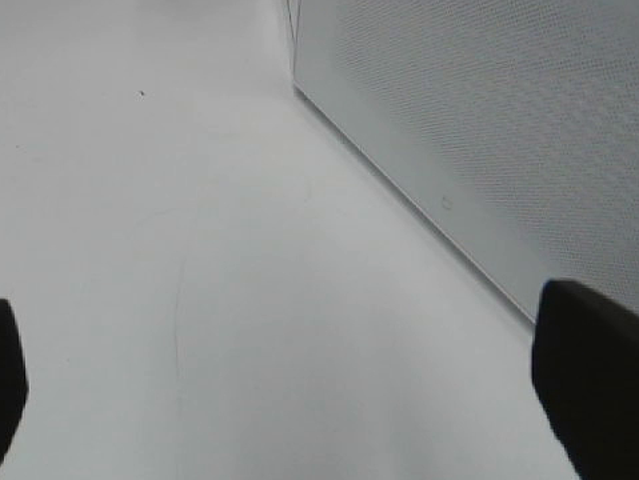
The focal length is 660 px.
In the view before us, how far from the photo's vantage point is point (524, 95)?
0.34 m

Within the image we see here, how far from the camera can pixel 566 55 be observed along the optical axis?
30.8cm

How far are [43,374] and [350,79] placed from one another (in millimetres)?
275

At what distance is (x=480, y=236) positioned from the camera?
42.4 cm

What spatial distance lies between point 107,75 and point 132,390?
28.3cm

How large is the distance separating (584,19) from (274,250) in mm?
235

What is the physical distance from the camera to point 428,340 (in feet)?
1.36

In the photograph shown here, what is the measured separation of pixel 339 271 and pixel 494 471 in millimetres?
148

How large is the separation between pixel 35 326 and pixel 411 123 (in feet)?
0.87

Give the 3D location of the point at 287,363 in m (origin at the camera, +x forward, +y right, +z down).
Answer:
(0.396, -0.019, 0.073)

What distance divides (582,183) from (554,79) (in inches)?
2.10

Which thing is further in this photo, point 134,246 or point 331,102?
point 331,102

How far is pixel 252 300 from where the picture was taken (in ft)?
1.38

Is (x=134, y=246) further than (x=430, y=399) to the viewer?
Yes

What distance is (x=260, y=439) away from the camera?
14.45 inches

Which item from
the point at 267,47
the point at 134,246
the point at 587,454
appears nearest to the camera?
the point at 587,454

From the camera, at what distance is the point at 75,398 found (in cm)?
37.0

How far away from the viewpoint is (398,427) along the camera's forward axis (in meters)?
0.38

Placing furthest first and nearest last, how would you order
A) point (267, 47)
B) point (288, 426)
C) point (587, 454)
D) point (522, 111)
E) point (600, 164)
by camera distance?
point (267, 47) > point (288, 426) > point (522, 111) > point (600, 164) > point (587, 454)

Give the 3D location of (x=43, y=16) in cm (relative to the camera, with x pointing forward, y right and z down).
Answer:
(57.5, -24.8, -20.1)

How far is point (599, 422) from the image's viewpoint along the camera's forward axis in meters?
0.11

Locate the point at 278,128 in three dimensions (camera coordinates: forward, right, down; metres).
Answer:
(0.516, -0.033, -0.088)

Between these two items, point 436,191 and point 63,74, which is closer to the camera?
point 436,191
